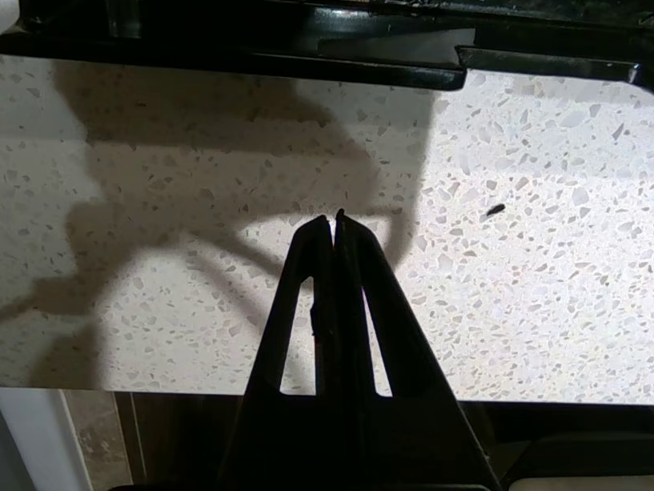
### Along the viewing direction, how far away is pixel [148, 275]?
19cm.

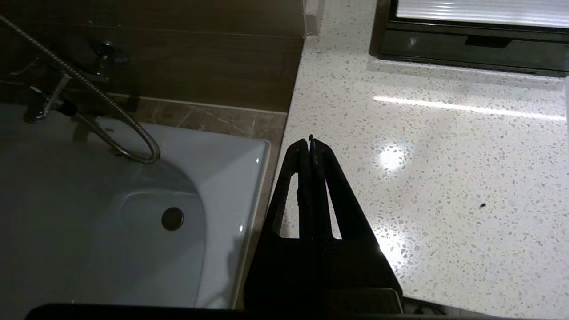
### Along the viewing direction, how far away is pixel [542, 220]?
30cm.

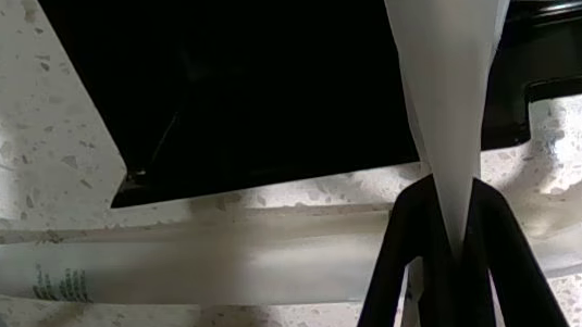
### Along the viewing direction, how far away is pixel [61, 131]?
22cm.

